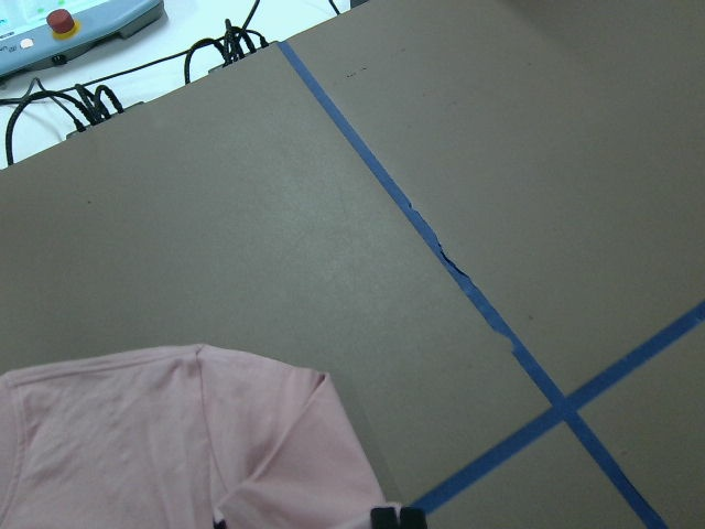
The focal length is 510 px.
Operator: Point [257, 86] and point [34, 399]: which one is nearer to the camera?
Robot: In this photo, of point [257, 86] and point [34, 399], the one closer to the camera is point [34, 399].
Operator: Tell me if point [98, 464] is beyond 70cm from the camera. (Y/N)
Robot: N
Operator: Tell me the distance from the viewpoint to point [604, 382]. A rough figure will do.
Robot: From the viewpoint of this photo, point [604, 382] is 32cm away.
